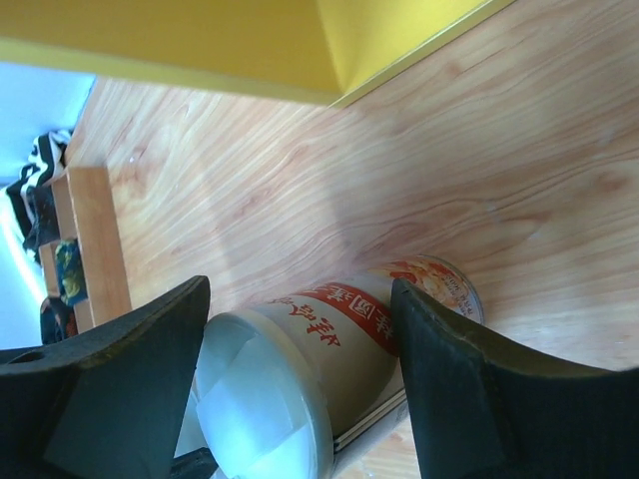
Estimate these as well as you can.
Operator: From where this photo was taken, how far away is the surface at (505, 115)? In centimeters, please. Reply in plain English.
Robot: Measured from the camera, the surface at (505, 115) is 16.9 cm away.
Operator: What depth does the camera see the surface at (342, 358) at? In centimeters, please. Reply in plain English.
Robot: The range from the camera to the surface at (342, 358) is 11.7 cm.
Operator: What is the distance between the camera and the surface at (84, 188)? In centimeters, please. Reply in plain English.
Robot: The surface at (84, 188) has a depth from the camera of 50.1 cm.
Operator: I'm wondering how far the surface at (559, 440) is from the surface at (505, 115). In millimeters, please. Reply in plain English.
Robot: The distance from the surface at (505, 115) to the surface at (559, 440) is 151 mm.
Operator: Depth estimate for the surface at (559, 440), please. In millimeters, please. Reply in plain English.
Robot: In camera coordinates, the surface at (559, 440) has a depth of 52 mm.
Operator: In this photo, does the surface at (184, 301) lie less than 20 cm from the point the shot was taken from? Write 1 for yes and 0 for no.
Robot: 1
